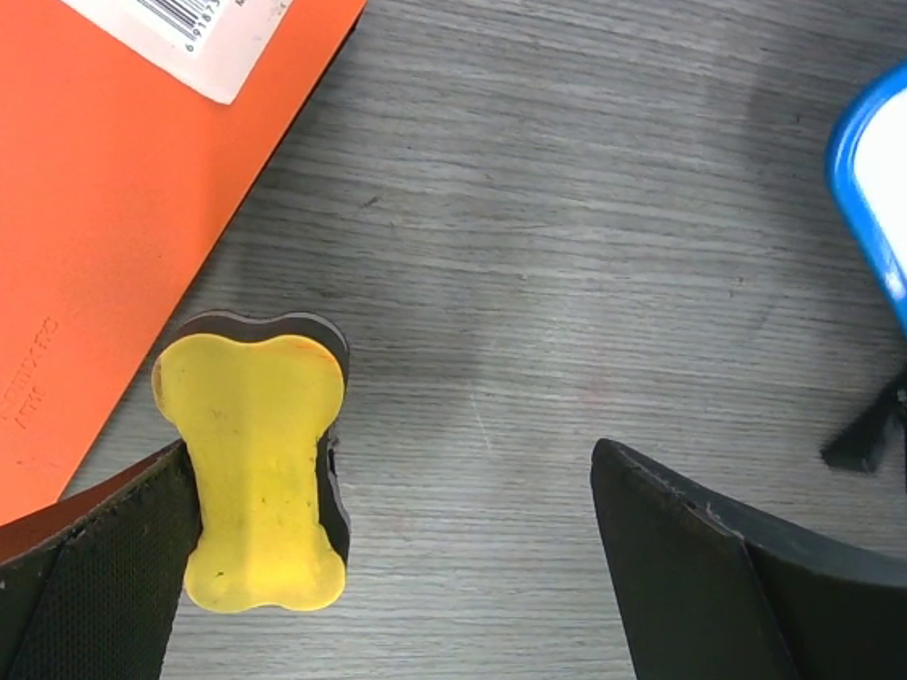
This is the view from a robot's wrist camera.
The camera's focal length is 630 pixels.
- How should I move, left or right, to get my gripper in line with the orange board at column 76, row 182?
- It's left for the orange board at column 76, row 182.
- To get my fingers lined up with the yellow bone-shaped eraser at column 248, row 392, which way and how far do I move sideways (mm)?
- Around 31 mm to the left.
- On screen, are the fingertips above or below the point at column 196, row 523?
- In the picture, the fingertips are above the point at column 196, row 523.
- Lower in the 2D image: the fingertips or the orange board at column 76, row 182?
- In the 2D image, the fingertips appear lower than the orange board at column 76, row 182.
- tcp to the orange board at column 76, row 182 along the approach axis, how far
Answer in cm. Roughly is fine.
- Roughly 4 cm ahead of the tips.
